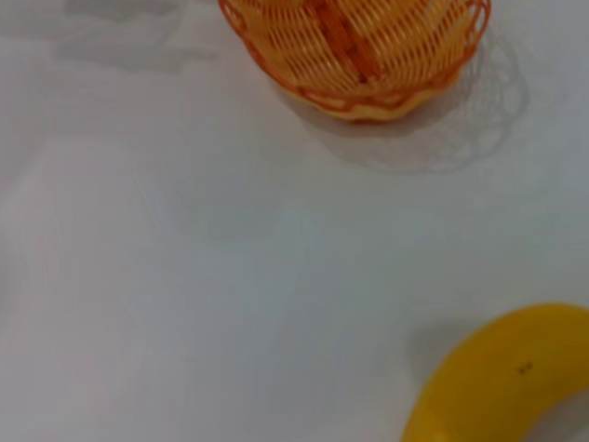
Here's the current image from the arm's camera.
Q1. In this picture, how far from the camera is the point at (x=220, y=39)? Give it in cm. Format: JSON
A1. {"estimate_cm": 34.7}

Q2. what depth is the point at (x=530, y=69) at
Give it in cm. Format: JSON
A2. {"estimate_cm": 29.9}

Q3. How far is the point at (x=554, y=131) located from the point at (x=530, y=69)? Give it in cm. Format: JSON
A3. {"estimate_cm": 4.3}

Q4. Distance of the point at (x=395, y=352) relative to the point at (x=220, y=39)? Give it in cm. Format: JSON
A4. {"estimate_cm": 21.9}

Q5. quick q: the point at (x=554, y=131) under 20 centimetres from the cam? Format: JSON
A5. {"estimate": false}

Q6. So how far is the point at (x=240, y=299) from the point at (x=507, y=194)? Give it in cm. Format: JSON
A6. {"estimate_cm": 13.2}

Q7. How far back from the lens is the point at (x=394, y=354)? Give it in cm. Format: JSON
A7. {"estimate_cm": 23.1}

Q8. Give me the depth of the point at (x=395, y=352). Give it in cm. Format: JSON
A8. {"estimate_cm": 23.1}

